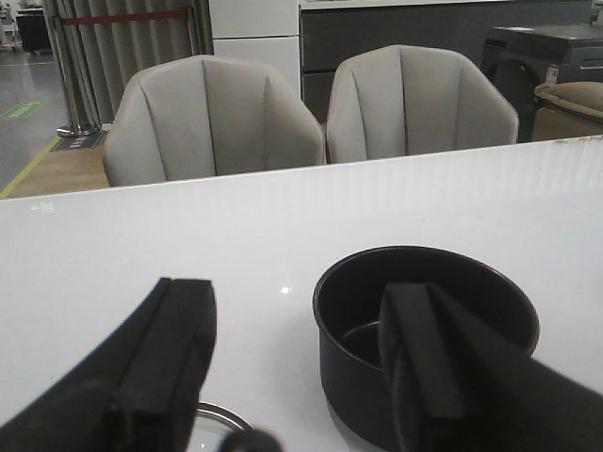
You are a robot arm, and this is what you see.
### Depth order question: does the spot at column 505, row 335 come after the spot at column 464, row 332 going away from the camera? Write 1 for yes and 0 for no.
1

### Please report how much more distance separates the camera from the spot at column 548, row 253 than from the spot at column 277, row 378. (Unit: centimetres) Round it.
17 centimetres

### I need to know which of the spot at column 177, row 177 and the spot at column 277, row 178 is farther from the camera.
the spot at column 177, row 177

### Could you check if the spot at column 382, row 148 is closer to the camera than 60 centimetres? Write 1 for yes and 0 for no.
0

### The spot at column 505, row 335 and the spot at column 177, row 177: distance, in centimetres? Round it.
83 centimetres

